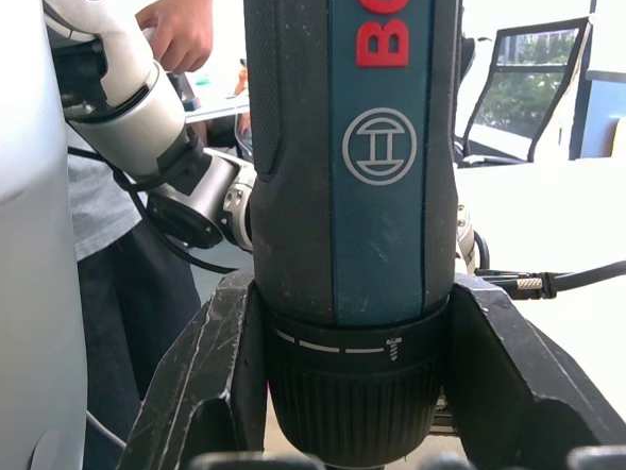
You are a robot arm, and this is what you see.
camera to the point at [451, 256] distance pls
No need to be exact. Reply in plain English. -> The camera is separated from the point at [451, 256] by 7 centimetres.
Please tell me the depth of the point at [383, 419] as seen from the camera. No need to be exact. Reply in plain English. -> In camera coordinates, the point at [383, 419] has a depth of 8 centimetres.
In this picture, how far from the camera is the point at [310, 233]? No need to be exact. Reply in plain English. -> The distance between the lens and the point at [310, 233] is 7 centimetres.
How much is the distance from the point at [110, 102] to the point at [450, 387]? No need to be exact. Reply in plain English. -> The distance from the point at [110, 102] to the point at [450, 387] is 23 centimetres.
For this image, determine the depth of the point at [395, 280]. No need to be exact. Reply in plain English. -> The camera sees the point at [395, 280] at a depth of 7 centimetres.
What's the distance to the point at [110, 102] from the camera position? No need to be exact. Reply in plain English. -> Seen from the camera, the point at [110, 102] lies at a depth of 23 centimetres.
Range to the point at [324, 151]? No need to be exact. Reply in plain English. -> The estimated depth of the point at [324, 151] from the camera is 6 centimetres.
